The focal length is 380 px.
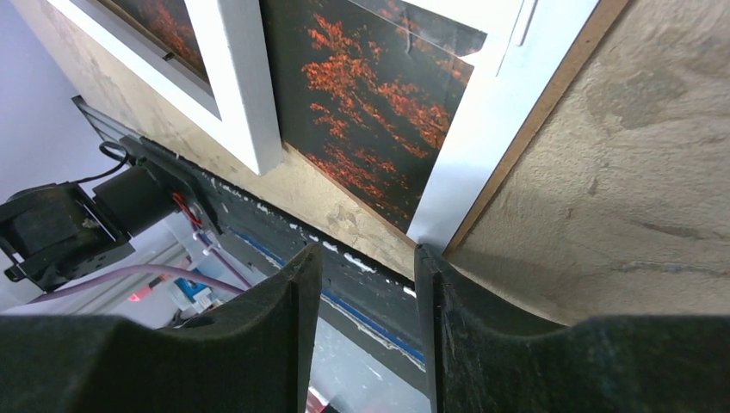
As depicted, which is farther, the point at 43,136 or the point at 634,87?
the point at 43,136

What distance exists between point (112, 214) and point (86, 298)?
1.452 ft

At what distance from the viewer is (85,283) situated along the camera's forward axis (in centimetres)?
35.1

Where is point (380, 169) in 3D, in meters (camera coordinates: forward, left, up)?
(0.138, -0.003, 0.016)

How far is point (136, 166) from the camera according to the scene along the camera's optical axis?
39.3 centimetres

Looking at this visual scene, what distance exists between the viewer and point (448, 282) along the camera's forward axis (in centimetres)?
10.0

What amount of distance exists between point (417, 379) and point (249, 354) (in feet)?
0.672

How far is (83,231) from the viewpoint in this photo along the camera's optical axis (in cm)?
33.3

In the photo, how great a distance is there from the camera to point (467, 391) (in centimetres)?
6.8

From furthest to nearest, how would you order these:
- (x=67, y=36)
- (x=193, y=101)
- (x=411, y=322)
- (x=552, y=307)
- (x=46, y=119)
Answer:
1. (x=46, y=119)
2. (x=67, y=36)
3. (x=411, y=322)
4. (x=193, y=101)
5. (x=552, y=307)

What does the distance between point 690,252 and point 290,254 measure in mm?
241

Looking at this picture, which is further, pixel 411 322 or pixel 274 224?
pixel 274 224

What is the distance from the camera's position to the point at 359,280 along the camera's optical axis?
8.60 inches

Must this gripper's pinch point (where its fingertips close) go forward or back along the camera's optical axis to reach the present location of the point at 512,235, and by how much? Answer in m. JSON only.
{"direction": "back", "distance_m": 0.034}

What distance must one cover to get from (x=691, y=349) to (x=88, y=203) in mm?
445

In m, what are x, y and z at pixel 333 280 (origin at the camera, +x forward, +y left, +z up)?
(0.251, 0.026, -0.045)

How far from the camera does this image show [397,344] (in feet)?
0.756

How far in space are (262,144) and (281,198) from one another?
73 millimetres

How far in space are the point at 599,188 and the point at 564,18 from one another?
39mm

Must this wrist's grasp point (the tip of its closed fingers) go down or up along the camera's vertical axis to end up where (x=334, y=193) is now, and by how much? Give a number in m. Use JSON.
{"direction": "up", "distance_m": 0.025}

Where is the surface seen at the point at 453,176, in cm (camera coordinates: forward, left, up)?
(11.5, -2.5, 1.1)

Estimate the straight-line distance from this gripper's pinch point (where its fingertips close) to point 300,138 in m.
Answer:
0.058

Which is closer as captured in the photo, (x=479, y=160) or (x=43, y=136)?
(x=479, y=160)

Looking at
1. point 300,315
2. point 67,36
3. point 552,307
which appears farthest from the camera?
point 67,36

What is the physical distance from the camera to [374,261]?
197 millimetres

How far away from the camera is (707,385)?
1.21 inches

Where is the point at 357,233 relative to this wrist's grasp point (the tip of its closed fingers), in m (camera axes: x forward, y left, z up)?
(0.040, 0.006, 0.005)
